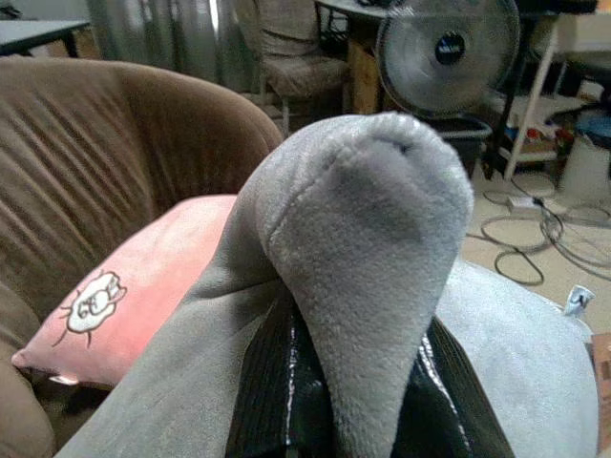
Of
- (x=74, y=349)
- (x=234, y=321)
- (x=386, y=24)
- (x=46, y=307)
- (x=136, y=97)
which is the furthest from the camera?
(x=386, y=24)

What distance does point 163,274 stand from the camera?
509 millimetres

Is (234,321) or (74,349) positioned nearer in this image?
(234,321)

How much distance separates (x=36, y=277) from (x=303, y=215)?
2.271ft

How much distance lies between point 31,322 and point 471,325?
2.170 ft

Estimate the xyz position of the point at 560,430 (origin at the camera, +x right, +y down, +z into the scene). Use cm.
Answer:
(7.6, 6.0, 11.7)

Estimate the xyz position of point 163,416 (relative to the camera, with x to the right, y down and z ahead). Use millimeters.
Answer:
(-36, 46, 97)

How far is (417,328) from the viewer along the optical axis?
61 mm

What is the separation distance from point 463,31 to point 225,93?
34.95 inches

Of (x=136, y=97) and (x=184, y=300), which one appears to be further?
(x=136, y=97)

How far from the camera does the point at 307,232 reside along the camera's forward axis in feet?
0.202

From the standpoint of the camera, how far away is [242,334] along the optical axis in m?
0.106

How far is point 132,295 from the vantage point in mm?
486

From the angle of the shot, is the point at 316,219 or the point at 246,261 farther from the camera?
the point at 246,261

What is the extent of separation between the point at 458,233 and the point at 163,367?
0.093 m

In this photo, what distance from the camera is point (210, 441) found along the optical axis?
85mm

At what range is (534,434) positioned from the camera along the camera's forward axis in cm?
11.1

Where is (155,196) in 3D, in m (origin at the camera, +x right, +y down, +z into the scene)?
(-0.322, -0.072, 0.828)

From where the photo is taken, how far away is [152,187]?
0.819m

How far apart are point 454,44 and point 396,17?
0.215 m

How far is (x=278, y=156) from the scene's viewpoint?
94 millimetres

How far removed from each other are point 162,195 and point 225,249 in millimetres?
768

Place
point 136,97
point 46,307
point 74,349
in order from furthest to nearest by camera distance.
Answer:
point 136,97 > point 46,307 > point 74,349
